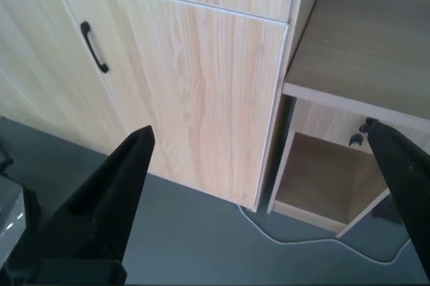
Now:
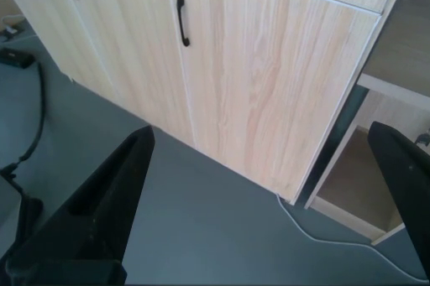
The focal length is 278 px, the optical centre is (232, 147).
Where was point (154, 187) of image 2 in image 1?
hidden
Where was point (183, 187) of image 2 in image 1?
[140, 213]
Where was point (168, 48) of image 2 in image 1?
[88, 75]
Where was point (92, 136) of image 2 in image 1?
[34, 174]
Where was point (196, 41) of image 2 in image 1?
[114, 66]
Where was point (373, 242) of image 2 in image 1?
[337, 235]
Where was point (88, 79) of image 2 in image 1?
[17, 114]
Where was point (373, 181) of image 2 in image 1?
[328, 175]
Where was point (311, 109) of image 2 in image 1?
[246, 122]
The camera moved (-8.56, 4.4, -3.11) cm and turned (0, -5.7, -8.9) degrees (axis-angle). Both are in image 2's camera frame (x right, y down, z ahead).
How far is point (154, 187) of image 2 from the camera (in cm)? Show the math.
Same point in image 1: hidden, so can't triangulate
Depth by eye ≈ 115.2 cm
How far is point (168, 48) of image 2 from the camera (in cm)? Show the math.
Same point in image 1: (88, 75)
Lens distortion: small
Without the rotation = (88, 75) rotated by (0, 5.7, 8.9) degrees = (133, 60)
Shift in x = 133 − 168 = -35 px
Pixels from centre = 133 − 232 = -99 px
Depth = (focal length × move right − pixels from centre × move ahead) / shift = (278 × (-8.56) − (-99) × (-3.11)) / (-35) = (-2379.68 − 307.89) / (-35) = -2687.57 / (-35) = 76.8 cm
